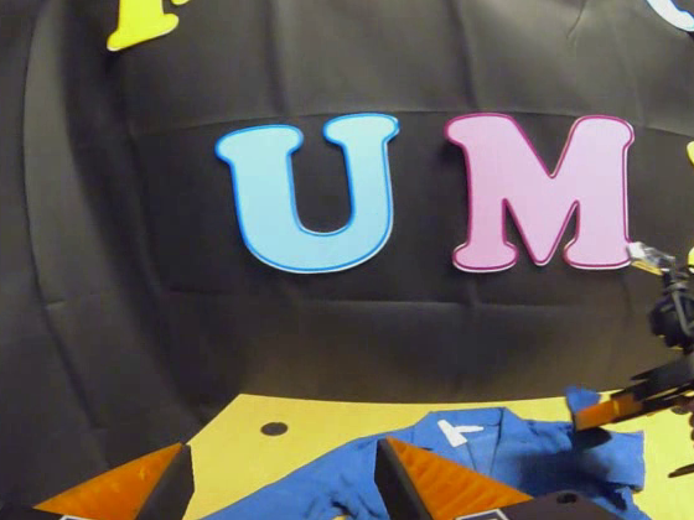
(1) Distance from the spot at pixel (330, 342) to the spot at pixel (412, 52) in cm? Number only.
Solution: 63.0
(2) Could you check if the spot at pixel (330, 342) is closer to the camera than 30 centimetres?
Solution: no
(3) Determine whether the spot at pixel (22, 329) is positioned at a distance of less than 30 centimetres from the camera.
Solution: no
